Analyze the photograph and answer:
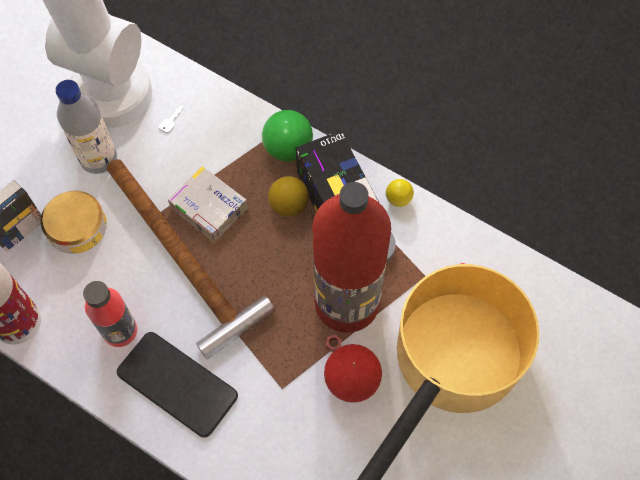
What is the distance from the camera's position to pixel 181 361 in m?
1.154

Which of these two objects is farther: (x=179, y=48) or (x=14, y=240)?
(x=179, y=48)

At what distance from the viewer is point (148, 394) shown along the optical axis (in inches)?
44.72

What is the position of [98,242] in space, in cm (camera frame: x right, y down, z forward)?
(-30.9, 0.3, 123.1)

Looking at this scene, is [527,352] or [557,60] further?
[557,60]

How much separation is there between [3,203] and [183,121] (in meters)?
0.294

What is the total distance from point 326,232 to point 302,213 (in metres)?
0.297

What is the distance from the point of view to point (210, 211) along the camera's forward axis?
1223 mm

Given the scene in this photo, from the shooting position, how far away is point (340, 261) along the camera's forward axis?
967 millimetres

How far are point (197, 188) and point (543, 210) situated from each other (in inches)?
46.92

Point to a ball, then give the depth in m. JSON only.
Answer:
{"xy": [399, 192], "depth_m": 1.225}

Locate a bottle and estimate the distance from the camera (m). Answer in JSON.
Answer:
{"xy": [350, 258], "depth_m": 0.962}

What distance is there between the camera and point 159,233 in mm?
1215

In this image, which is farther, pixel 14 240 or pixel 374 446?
pixel 14 240

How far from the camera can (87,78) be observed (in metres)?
1.247

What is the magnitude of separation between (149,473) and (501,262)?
104.9 centimetres

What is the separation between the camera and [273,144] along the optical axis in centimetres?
123.6

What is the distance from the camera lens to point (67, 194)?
122.9cm

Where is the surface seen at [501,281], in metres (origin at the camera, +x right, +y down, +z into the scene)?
(0.231, 0.053, 1.121)
